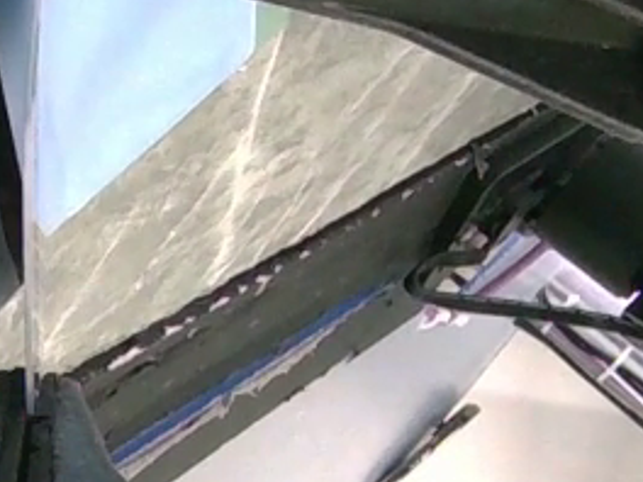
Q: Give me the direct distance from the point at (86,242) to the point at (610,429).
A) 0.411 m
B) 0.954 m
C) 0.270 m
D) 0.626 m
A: B)
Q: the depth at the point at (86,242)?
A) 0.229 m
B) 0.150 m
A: A)
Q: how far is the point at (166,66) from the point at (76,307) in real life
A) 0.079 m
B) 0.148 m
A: A)
